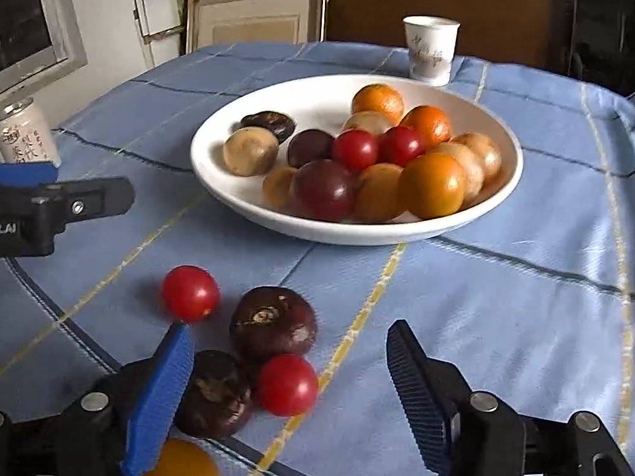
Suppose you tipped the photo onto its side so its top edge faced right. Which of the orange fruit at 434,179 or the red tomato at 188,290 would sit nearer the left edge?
the red tomato

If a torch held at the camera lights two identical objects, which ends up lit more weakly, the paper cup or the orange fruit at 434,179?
the paper cup

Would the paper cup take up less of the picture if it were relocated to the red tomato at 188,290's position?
no

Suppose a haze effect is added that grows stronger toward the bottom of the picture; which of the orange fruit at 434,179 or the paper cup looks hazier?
the orange fruit

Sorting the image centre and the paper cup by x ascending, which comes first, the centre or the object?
the centre

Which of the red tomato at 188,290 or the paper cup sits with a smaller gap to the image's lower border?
the red tomato

